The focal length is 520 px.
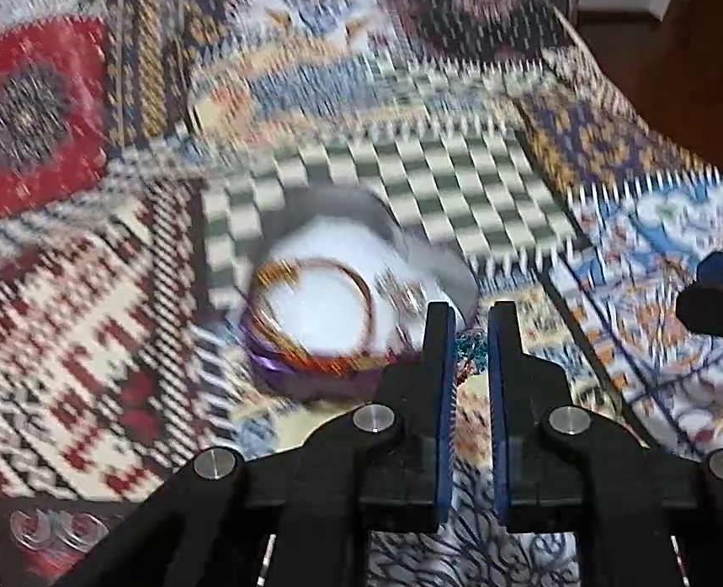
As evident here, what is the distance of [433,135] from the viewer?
0.307 m

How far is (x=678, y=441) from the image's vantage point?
0.193 meters

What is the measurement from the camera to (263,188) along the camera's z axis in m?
0.265

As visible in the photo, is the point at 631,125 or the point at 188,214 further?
the point at 631,125

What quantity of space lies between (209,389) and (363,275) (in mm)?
85

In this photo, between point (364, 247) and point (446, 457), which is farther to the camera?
point (364, 247)

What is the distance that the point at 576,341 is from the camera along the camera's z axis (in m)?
0.234

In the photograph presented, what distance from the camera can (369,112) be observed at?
0.322m

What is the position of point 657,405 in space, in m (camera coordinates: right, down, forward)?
(0.132, 0.058, 0.207)

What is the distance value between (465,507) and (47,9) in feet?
1.845

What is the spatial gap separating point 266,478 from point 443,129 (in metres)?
0.275

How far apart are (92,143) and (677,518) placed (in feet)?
1.644

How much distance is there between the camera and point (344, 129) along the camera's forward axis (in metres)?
0.303

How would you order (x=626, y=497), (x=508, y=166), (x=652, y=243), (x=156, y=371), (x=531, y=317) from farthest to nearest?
(x=508, y=166), (x=652, y=243), (x=531, y=317), (x=156, y=371), (x=626, y=497)

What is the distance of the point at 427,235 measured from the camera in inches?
10.63

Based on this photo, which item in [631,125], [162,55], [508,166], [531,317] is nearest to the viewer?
[531,317]

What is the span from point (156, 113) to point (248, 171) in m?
0.242

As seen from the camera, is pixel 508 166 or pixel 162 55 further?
pixel 162 55

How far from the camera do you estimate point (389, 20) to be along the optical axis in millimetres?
548

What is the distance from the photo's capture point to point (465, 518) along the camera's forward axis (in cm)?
17.7

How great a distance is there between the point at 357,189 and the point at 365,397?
109 millimetres

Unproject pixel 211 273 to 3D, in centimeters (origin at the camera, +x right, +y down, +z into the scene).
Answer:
(-7.2, -0.7, 24.2)

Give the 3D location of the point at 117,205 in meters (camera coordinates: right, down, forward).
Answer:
(-0.135, -0.040, 0.257)
